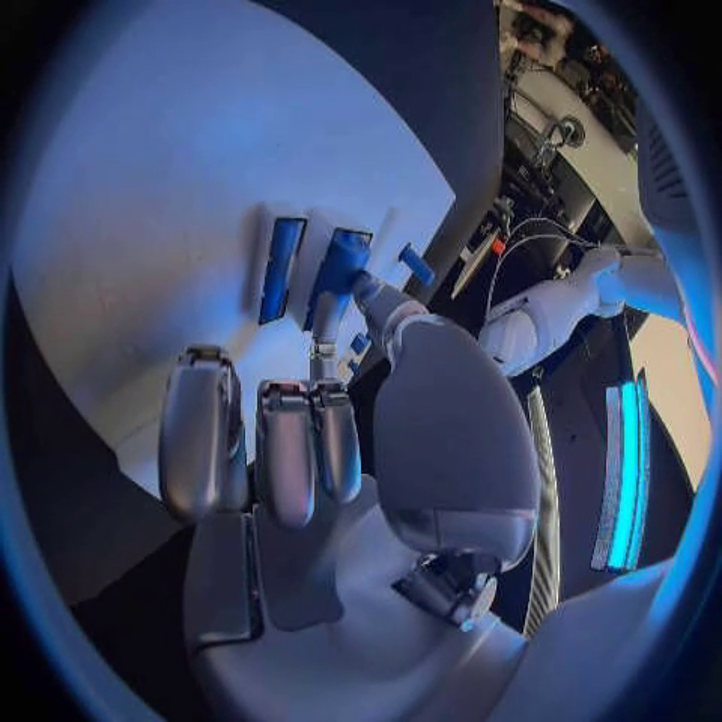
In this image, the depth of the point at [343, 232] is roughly 10.8 cm.
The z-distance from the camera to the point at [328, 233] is 10.2 cm.
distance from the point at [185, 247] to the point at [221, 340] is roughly 5.7 cm
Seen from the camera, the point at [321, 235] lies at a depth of 10.1 cm.
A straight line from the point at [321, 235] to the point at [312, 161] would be 3.2 cm long.
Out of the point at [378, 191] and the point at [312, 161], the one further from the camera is the point at [378, 191].
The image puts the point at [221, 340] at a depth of 11.0 cm.
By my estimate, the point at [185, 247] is 6.2 cm from the camera.
